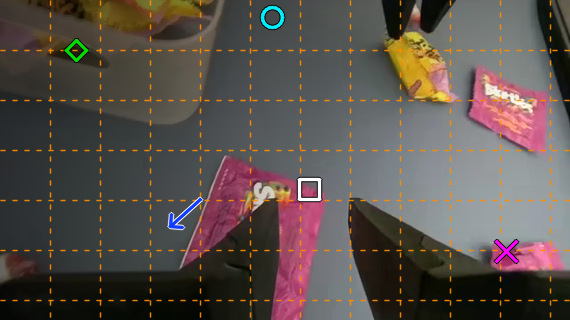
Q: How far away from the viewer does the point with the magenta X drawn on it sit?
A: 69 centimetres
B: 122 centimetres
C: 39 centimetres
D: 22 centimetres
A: D
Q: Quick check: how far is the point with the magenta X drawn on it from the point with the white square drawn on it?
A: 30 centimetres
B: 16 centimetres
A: B
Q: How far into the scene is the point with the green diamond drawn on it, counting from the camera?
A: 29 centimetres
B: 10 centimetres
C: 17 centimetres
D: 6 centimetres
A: C
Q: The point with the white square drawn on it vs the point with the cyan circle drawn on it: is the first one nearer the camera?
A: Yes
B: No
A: A
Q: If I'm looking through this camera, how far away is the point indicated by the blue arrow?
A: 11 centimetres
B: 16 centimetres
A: B
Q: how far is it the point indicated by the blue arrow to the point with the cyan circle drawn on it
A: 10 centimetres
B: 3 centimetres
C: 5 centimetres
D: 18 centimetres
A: D
